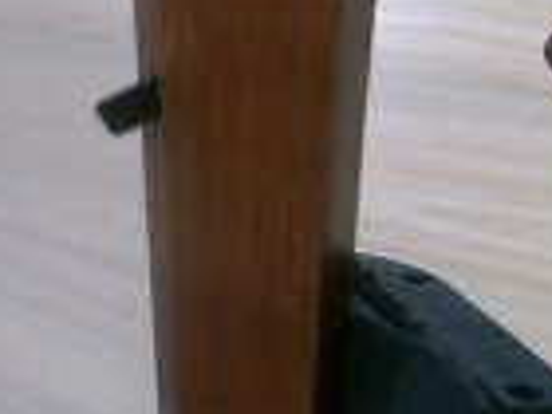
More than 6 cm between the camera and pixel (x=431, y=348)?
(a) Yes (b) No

a

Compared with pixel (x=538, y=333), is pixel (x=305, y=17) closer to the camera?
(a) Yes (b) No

a

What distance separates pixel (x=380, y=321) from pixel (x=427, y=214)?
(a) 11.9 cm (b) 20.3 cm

b

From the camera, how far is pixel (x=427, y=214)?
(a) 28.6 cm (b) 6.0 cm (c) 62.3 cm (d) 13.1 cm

a

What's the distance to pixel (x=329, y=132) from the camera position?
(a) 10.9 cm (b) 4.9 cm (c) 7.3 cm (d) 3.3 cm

c

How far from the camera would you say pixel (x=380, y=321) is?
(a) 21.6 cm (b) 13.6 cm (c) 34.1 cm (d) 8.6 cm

d

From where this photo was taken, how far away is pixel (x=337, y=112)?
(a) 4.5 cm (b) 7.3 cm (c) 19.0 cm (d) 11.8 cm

b

